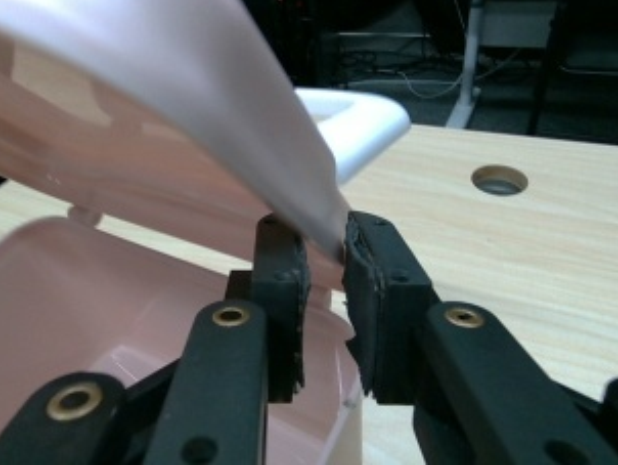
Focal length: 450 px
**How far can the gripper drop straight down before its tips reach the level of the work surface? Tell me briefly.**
The tips are 19.5 centimeters up.

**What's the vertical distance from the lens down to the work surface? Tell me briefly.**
It's 27.4 centimeters up.

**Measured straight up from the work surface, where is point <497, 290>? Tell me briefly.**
It's 0.0 centimeters up.

